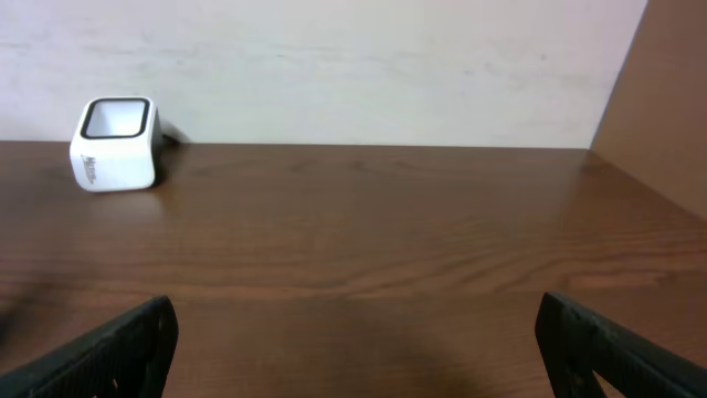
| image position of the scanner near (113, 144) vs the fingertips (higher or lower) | higher |
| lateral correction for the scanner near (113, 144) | left |
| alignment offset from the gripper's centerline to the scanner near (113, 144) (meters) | left 0.28 / down 0.05 |
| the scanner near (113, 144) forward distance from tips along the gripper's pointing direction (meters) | 0.34 |
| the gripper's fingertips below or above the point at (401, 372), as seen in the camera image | above |
